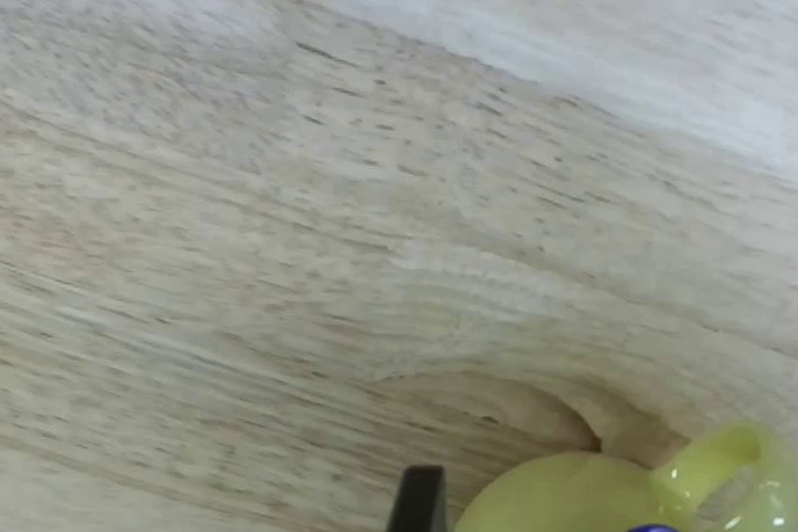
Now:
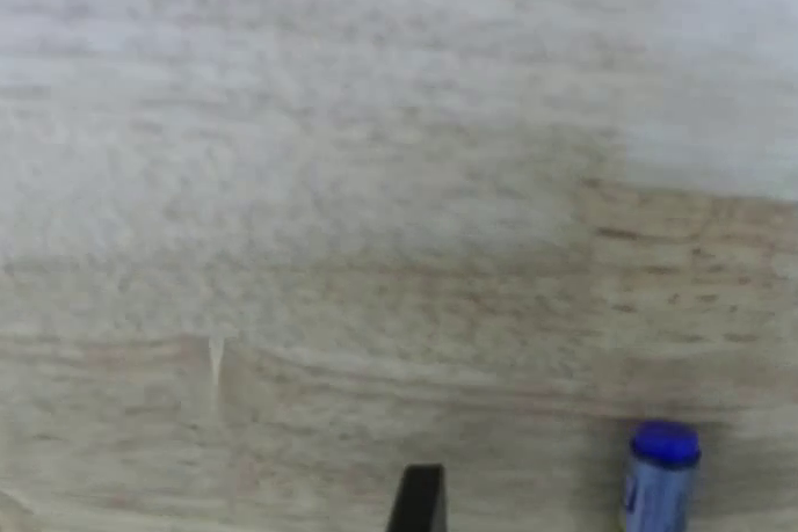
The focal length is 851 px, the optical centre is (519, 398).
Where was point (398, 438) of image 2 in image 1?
[91, 198]
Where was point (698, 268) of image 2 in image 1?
[381, 98]
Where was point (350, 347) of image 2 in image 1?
[61, 100]
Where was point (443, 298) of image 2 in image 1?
[152, 73]
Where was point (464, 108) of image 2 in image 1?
out of view
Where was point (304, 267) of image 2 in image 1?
[31, 14]
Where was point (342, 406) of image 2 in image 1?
[44, 156]
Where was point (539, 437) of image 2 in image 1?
[221, 227]
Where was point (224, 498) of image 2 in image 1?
out of view
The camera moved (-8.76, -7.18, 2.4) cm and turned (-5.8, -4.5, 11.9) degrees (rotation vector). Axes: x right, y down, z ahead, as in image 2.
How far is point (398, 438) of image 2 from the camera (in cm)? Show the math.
Same point in image 1: (91, 198)
Lens distortion: small
Without the rotation = (91, 198) rotated by (5.8, 4.5, -11.9) degrees = (123, 200)
Shift in x = 123 - 398 = -275 px
Pixels from centre = 123 - 519 = -396 px
Depth = (focal length * move right - pixels from centre * move ahead) / shift = (851 * (-8.76) - (-396) * 2.4) / (-275) = (-7454.76 - (-950.4)) / (-275) = -6504.36 / (-275) = 23.7 cm
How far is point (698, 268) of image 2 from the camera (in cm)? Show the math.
Same point in image 1: (381, 98)
Lens distortion: small
Without the rotation = (381, 98) rotated by (5.8, 4.5, -11.9) degrees = (375, 32)
Shift in x = 375 - 698 = -323 px
Pixels from centre = 375 - 519 = -144 px
Depth = (focal length * move right - pixels from centre * move ahead) / shift = (851 * (-8.76) - (-144) * 2.4) / (-323) = (-7454.76 - (-345.6)) / (-323) = -7109.16 / (-323) = 22.0 cm
